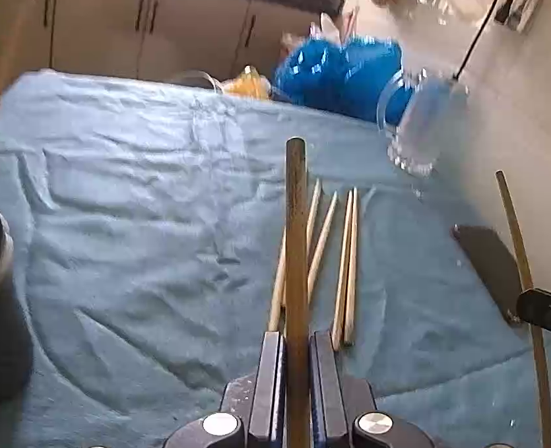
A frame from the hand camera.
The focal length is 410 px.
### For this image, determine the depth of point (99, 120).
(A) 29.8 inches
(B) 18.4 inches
B

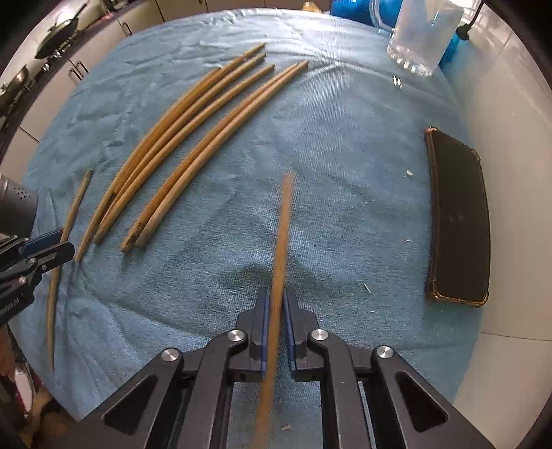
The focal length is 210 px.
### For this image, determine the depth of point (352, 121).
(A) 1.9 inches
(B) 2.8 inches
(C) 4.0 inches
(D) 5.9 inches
D

